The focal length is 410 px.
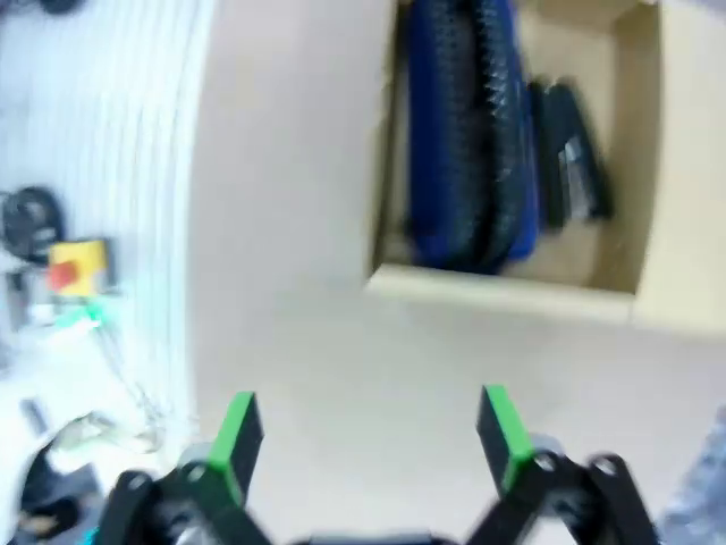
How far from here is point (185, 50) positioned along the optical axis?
1.420 feet

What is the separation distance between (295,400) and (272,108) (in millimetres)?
268

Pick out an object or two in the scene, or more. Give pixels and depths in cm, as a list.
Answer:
- navy pouch (465,135): 20.8 cm

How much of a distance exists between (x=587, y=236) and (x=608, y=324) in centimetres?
8.4

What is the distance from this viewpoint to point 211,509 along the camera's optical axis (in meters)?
0.081

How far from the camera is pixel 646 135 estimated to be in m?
0.225

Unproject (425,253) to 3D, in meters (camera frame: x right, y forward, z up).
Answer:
(0.040, 0.262, 0.017)

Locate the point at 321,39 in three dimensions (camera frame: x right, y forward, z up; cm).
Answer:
(-3.4, 29.3, 19.5)

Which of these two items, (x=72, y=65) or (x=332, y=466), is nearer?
(x=332, y=466)

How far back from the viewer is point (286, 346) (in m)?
0.370

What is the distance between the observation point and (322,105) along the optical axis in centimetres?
30.9

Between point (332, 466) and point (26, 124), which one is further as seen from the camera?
point (26, 124)

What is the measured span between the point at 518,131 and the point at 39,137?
2.268 ft

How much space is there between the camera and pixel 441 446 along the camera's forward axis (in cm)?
37.7

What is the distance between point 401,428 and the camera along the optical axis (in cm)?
37.8

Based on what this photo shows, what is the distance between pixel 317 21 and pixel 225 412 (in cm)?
38.4

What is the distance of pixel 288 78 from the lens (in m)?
0.305

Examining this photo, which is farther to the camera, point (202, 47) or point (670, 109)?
point (202, 47)
